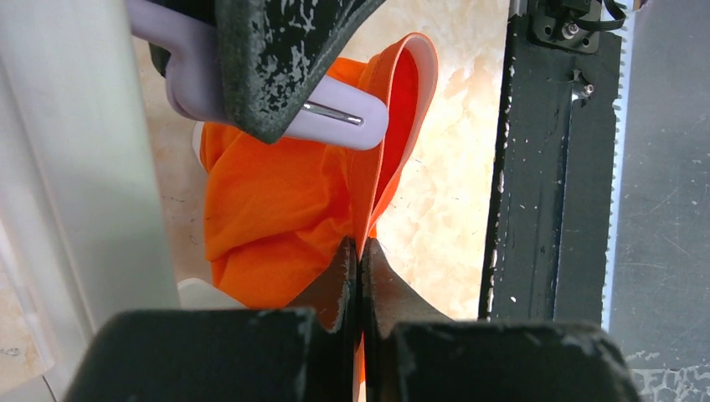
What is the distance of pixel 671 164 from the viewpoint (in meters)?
0.348

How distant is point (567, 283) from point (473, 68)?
20.1 centimetres

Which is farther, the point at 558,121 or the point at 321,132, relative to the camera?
the point at 558,121

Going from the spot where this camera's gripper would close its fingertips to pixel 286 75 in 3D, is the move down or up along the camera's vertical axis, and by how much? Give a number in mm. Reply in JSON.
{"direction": "up", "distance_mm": 40}

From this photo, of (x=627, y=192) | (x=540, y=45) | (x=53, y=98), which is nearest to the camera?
(x=53, y=98)

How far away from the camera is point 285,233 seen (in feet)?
0.552

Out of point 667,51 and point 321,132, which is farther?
point 667,51

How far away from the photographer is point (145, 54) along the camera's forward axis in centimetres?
22.8

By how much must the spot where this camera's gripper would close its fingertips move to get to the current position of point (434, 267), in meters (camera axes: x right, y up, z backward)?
(0.058, -0.033, -0.135)

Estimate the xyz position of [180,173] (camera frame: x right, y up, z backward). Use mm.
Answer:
(-118, 18, -235)

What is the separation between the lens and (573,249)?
314 millimetres

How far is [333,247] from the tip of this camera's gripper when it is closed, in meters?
0.014

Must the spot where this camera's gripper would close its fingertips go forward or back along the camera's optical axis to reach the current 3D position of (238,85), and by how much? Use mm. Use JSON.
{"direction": "back", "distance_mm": 94}

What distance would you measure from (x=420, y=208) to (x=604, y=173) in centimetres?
18.1

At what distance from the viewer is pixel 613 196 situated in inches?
12.92

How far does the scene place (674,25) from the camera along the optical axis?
35.1 cm

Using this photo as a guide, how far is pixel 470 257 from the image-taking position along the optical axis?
0.293 metres

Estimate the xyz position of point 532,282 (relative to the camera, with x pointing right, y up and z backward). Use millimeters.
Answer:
(146, -69, -306)

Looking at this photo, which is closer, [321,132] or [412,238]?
[321,132]

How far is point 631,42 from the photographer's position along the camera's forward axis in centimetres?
33.7

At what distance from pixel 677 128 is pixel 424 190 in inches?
10.91

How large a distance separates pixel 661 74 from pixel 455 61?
0.724 feet

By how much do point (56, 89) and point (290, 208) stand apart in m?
0.125

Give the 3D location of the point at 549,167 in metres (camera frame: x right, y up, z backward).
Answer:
(0.163, 0.029, -0.311)

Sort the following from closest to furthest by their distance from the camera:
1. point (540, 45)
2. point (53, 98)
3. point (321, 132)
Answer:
point (53, 98) < point (321, 132) < point (540, 45)

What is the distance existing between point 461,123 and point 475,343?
0.280m

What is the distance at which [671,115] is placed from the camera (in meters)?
0.349
